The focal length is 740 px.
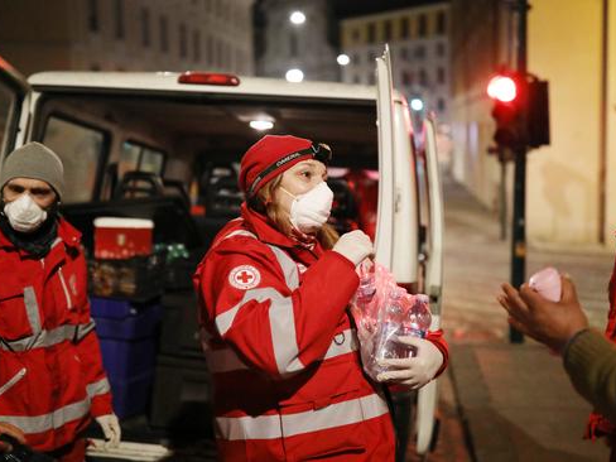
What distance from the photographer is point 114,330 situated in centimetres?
382

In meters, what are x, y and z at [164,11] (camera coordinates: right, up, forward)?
(-7.44, 11.38, 38.61)

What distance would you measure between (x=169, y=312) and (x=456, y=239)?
51.9ft

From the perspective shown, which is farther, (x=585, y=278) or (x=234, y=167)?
(x=585, y=278)

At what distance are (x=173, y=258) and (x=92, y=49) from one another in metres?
28.7

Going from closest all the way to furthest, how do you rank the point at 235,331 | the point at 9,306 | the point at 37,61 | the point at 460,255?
1. the point at 235,331
2. the point at 9,306
3. the point at 460,255
4. the point at 37,61

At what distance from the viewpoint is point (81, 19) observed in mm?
29844

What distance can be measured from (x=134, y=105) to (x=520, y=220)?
4.74 m

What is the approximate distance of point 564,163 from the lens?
57.7 ft

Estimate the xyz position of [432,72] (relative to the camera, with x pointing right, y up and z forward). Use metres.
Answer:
(11.62, 14.81, 69.30)

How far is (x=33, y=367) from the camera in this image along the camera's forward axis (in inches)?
106

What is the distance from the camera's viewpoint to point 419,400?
374 centimetres

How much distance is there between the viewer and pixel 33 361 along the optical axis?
2692mm

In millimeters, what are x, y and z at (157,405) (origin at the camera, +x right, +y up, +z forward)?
(-758, -879, 3736)

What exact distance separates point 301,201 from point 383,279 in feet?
1.30

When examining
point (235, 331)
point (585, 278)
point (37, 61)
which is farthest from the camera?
point (37, 61)

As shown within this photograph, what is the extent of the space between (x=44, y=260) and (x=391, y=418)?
1.44 metres

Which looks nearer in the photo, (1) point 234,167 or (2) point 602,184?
(1) point 234,167

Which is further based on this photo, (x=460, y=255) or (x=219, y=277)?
(x=460, y=255)

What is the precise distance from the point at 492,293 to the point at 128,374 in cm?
856

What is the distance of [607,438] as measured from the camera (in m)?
2.89

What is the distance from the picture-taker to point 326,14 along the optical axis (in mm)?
71927

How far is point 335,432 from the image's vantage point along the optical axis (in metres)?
2.02
